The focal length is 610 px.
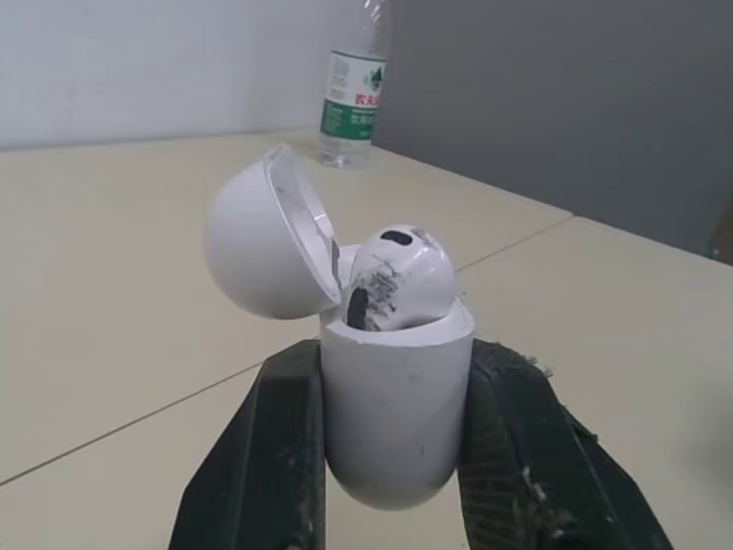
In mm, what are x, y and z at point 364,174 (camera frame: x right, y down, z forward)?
(-3, -123, 752)

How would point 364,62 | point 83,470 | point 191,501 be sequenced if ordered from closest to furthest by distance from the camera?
point 191,501, point 83,470, point 364,62

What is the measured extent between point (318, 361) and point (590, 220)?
0.757m

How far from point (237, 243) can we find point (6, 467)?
0.217 m

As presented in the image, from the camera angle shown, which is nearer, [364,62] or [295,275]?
[295,275]

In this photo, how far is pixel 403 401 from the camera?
2.93 inches

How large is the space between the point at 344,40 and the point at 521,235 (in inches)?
11.67

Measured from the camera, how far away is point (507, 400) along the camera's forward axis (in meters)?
0.073

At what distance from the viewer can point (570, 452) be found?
6.6cm

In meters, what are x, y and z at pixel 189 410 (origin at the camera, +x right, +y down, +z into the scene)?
(-0.084, 0.065, 0.282)

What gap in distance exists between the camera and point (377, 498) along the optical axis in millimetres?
81

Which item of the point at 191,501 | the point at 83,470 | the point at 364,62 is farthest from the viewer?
the point at 364,62

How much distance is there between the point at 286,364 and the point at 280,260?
0.61 inches

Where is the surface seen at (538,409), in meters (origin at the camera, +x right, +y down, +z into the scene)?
(0.020, 0.016, 0.071)

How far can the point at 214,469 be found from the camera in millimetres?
64

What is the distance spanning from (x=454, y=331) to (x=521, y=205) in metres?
0.722

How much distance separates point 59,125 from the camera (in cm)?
61.7

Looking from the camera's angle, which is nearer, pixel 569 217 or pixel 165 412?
pixel 165 412

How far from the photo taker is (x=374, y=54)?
701 mm

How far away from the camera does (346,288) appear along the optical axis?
0.076m

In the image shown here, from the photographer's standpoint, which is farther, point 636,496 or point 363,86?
point 363,86

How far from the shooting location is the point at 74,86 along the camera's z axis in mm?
617

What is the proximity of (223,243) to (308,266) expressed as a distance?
0.011m
